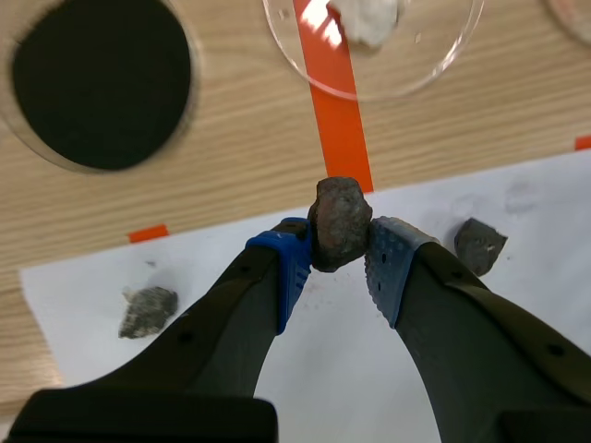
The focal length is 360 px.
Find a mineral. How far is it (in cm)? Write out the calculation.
Location: (340, 220)
Endpoints: (340, 177), (340, 267)
Apparent size = 267 − 177 = 90 px
Actual size ≈ 3.5 cm
Distance from the camera = focal length × actual size ÷ apparent size = 360 × 3.5 ÷ 90 = 14.0 cm
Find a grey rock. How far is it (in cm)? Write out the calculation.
Location: (148, 311)
Endpoints: (146, 336), (151, 286)
Apparent size = √((151 − 146)² + (336 − 286)²) = 50 px
Actual size ≈ 2.5 cm
Distance from the camera = focal length × actual size ÷ apparent size = 360 × 2.5 ÷ 50 = 18.0 cm
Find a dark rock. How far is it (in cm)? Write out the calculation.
Location: (479, 245)
Endpoints: (455, 234), (496, 258)
Apparent size = √((496 − 455)² + (258 − 234)²) = 48 px
Actual size ≈ 2.1 cm
Distance from the camera = focal length × actual size ÷ apparent size = 360 × 2.1 ÷ 48 = 15.8 cm
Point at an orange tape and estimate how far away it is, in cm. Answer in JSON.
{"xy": [336, 128], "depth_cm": 16.8}
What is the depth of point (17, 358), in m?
0.193
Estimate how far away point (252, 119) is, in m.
0.167
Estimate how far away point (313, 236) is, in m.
0.144
